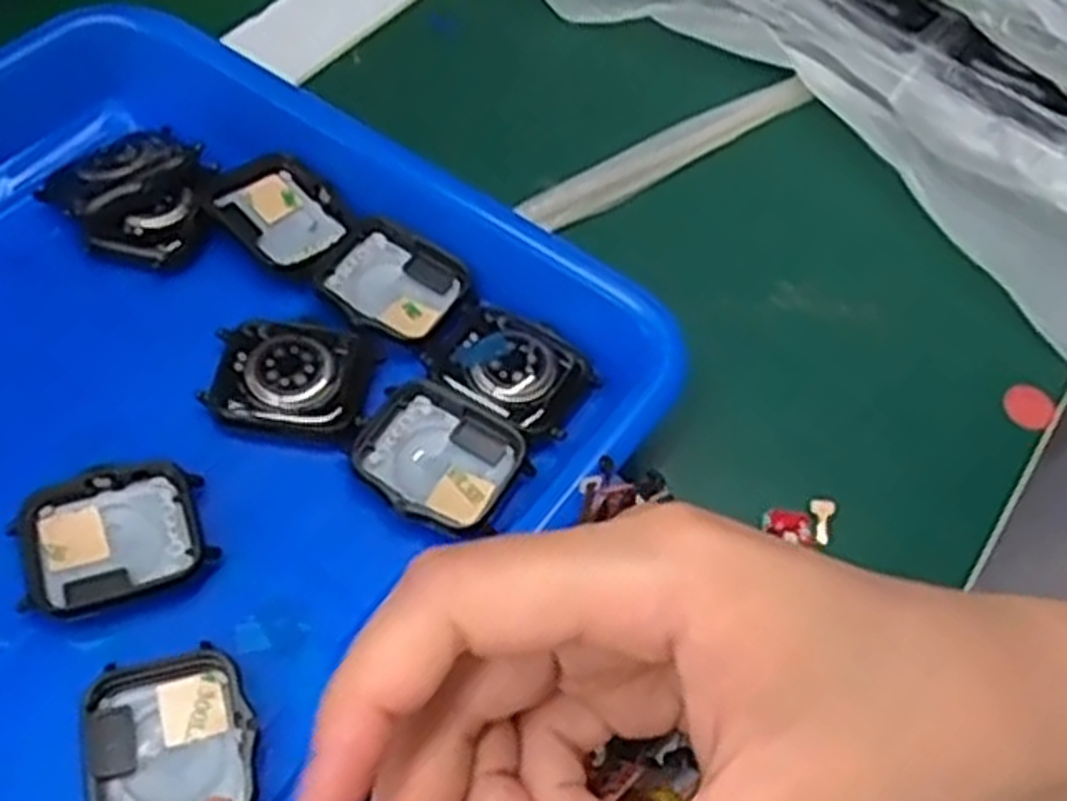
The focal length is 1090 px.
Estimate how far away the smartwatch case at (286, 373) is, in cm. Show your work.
Endpoints: (197, 395), (366, 395)
Actual size ≈ 4.8 cm
Apparent size = 366 - 197 = 169 px
Distance = focal length × actual size / apparent size = 1090 × 4.8 / 169 = 31.0 cm
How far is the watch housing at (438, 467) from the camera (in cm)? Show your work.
Endpoints: (368, 421), (502, 500)
Actual size ≈ 4.3 cm
Apparent size = √((502 - 368)² + (500 - 421)²) = 156 px
Distance = focal length × actual size / apparent size = 1090 × 4.3 / 156 = 30.0 cm
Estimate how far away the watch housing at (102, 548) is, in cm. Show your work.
Endpoints: (20, 607), (220, 549)
Actual size ≈ 5.3 cm
Apparent size = √((220 - 20)² + (607 - 549)²) = 208 px
Distance = focal length × actual size / apparent size = 1090 × 5.3 / 208 = 27.8 cm
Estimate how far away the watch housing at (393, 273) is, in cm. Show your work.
Endpoints: (349, 240), (444, 321)
Actual size ≈ 3.8 cm
Apparent size = √((444 - 349)² + (321 - 240)²) = 125 px
Distance = focal length × actual size / apparent size = 1090 × 3.8 / 125 = 33.1 cm
